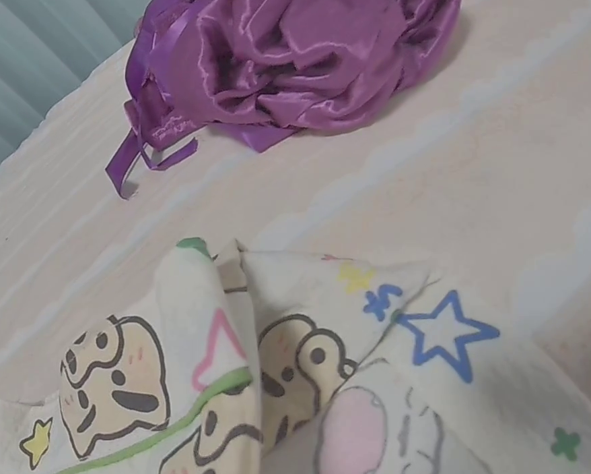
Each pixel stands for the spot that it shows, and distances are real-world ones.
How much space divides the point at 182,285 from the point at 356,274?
2.18 inches

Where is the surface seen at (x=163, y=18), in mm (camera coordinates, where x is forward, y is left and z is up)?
(214, 75, 151)

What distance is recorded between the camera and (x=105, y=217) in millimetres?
222

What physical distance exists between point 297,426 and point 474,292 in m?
0.063

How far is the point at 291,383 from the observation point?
95mm

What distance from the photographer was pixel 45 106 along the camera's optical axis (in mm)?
1093

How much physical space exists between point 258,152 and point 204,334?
135 millimetres

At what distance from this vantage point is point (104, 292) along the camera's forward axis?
0.539 feet

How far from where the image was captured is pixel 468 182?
0.425 ft

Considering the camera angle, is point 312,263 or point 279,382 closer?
point 279,382

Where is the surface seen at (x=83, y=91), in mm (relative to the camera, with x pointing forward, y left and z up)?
(719, 461, 373)

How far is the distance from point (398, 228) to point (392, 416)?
63 mm

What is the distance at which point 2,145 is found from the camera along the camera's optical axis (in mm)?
1047

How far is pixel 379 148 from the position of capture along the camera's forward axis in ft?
0.519

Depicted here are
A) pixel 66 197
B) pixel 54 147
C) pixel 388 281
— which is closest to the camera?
pixel 388 281

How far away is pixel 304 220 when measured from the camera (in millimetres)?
145

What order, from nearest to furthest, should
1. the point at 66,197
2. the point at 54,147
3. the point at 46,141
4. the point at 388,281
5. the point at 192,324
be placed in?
the point at 192,324
the point at 388,281
the point at 66,197
the point at 54,147
the point at 46,141

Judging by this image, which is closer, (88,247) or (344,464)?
(344,464)

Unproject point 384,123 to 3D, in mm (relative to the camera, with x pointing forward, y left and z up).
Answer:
(169, -42, 52)

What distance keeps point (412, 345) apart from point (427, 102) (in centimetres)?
11.9

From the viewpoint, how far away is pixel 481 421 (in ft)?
0.256

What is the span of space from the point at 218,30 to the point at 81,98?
2.115ft

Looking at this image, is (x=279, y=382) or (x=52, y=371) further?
(x=52, y=371)
